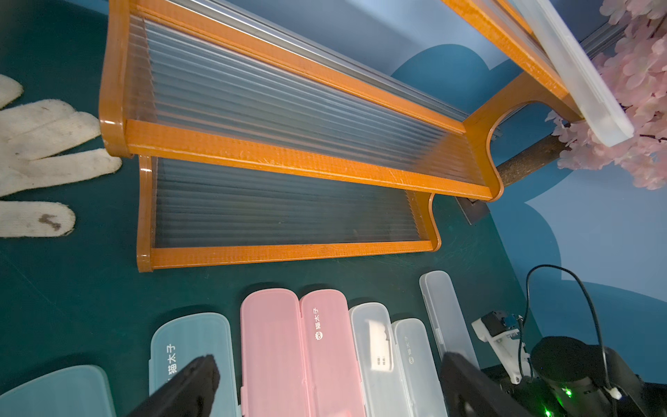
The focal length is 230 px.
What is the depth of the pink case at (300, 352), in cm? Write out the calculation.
True size ~ 15.3 cm
Edge pixels: (241, 352), (355, 352)
Size in pixels = 355 - 241 = 114 px
Distance from the camera = focal length * true size / size in pixels = 230 * 15.3 / 114 = 30.9 cm
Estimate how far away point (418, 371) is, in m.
0.379
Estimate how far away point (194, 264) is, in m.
0.262
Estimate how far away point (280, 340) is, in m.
0.285
